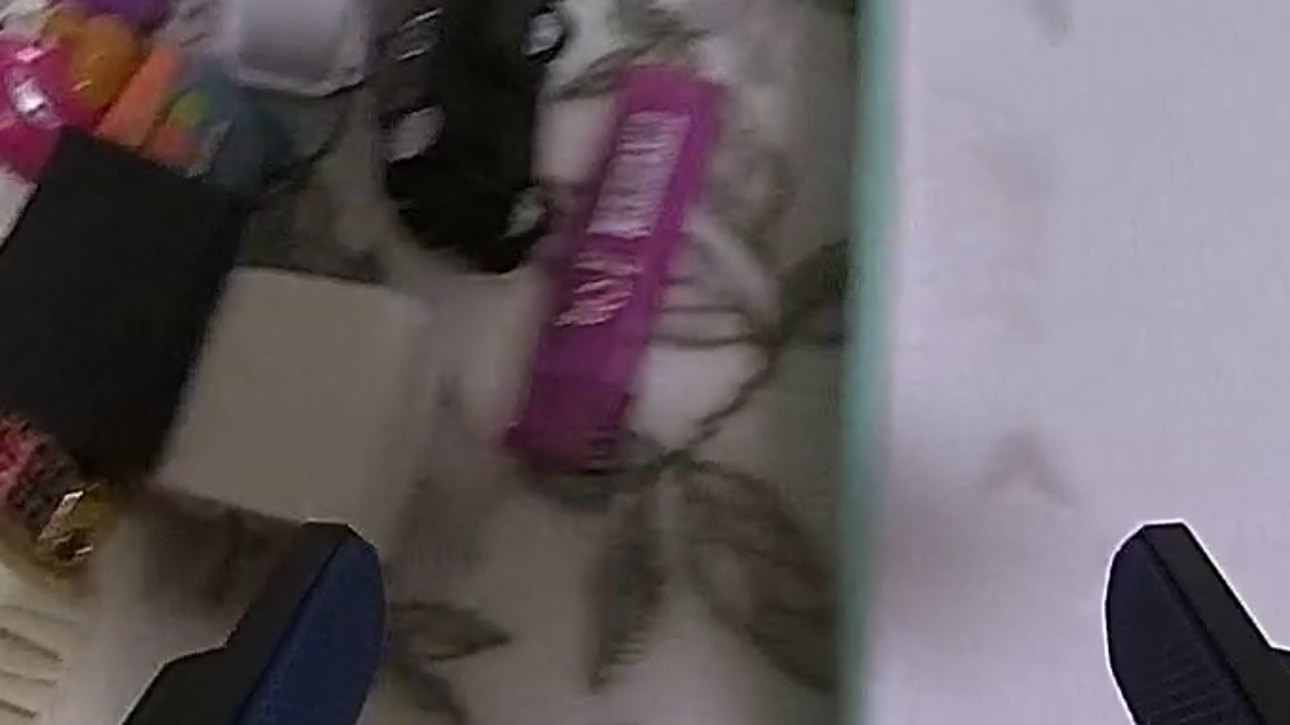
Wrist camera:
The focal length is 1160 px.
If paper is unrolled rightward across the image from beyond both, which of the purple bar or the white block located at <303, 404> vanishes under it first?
the white block
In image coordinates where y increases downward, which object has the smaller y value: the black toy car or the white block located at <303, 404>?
the black toy car
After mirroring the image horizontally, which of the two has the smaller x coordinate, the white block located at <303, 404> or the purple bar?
the purple bar
